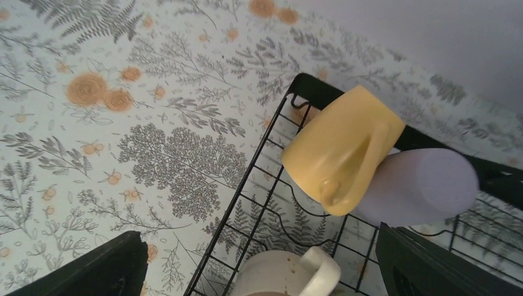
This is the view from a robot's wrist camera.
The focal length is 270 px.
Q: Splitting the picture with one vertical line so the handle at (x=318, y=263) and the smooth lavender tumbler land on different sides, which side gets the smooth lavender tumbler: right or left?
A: right
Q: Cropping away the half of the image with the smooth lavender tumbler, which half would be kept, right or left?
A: left
